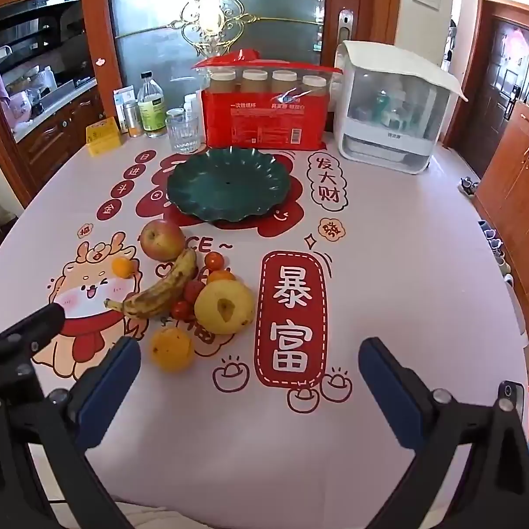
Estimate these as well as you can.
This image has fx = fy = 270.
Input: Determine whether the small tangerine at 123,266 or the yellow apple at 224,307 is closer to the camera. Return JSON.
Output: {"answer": "yellow apple"}
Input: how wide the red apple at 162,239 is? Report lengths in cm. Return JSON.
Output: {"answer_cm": 7.4}
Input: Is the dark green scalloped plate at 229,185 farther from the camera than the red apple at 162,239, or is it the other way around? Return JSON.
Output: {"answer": "dark green scalloped plate"}
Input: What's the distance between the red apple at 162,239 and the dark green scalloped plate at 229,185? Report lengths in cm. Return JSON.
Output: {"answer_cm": 20.3}
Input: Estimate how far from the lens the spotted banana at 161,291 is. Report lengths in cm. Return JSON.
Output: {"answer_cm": 32.4}
